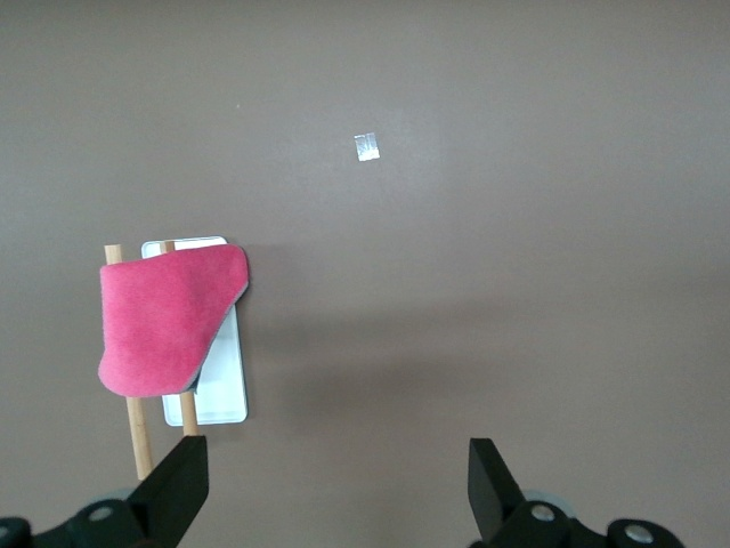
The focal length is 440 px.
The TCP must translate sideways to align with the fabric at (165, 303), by 19.2cm to the left.
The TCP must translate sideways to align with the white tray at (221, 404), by 17.9cm to the left.
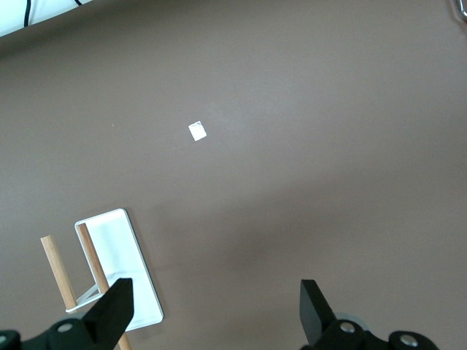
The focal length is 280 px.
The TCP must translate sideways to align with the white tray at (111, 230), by 23.0cm to the left.
